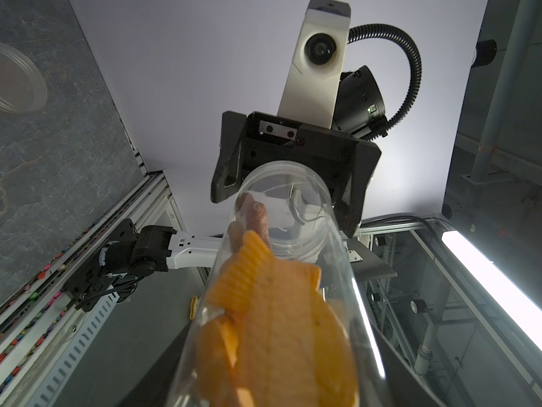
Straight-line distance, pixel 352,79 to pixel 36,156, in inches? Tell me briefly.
The direct distance between pixel 352,79 and pixel 36,156 works out to 19.0 inches.
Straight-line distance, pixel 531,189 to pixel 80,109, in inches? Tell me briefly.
The direct distance between pixel 531,189 and pixel 80,109 works out to 119.2 inches.
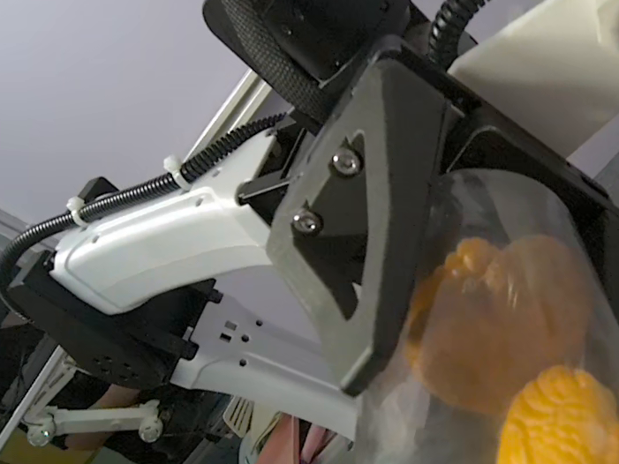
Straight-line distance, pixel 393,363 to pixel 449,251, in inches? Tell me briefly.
The direct distance between pixel 393,363 and pixel 449,251 works out to 1.1 inches.
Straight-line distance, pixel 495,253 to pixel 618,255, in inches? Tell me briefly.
The direct distance between pixel 495,253 and pixel 618,255 works out to 2.7 inches.
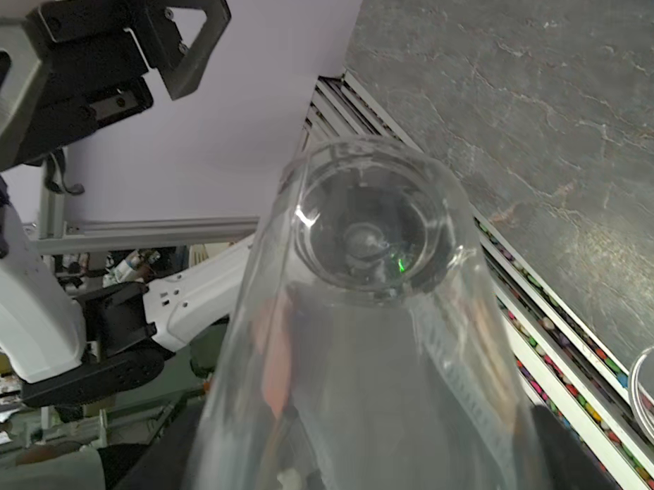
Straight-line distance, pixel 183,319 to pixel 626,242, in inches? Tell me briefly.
The direct distance between pixel 183,319 and pixel 626,242 works out to 15.6 inches.
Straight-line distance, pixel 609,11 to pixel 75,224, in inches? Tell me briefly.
The direct distance between pixel 609,11 and pixel 75,224 works out to 30.7 inches.
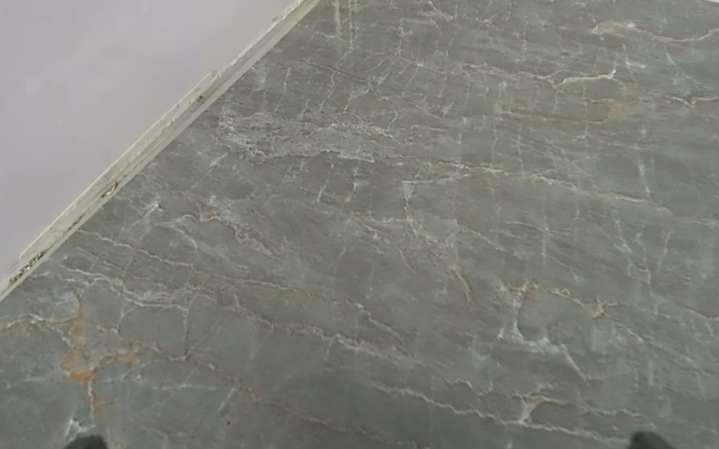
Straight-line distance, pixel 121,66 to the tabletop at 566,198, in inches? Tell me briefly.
The direct distance between pixel 121,66 and the tabletop at 566,198 works out to 10.2 inches.
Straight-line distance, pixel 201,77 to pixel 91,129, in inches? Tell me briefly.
The direct distance between pixel 201,77 and pixel 91,129 works out to 3.7 inches.
